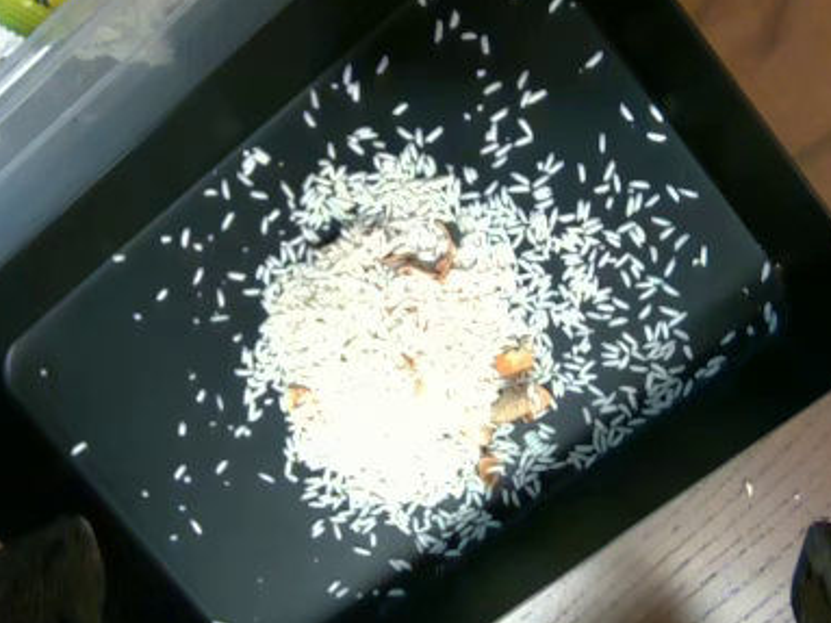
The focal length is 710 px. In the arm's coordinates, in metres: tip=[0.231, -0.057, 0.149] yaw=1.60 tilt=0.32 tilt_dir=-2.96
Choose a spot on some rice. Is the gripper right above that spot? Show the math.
Rice: pixel (400, 350)
Going straight down, the gripper lands at: (463, 373)
Gap right in the image: about -0.022 m
Gap up in the image: about 0.008 m
Image right, in the arm's axes = (cos(yaw), sin(yaw)) = (cos(1.60), sin(1.60)) = (-0.029, 1.000)
Image up, in the arm's axes = (-sin(yaw), cos(yaw)) = (-1.000, -0.029)
Move = gap right * image right + gap up * image up = -0.022 * (-0.029, 1.000) + 0.008 * (-1.000, -0.029) = (-0.007, -0.022) m
Target = tip + move = (0.231, -0.057) + (-0.007, -0.022) = (0.224, -0.079) m
Distance to move = sqrt((-0.007)^2 + (-0.022)^2) = 0.023 m
Lined up (within 0.02 m)? 0.023 >= 0.02, so no
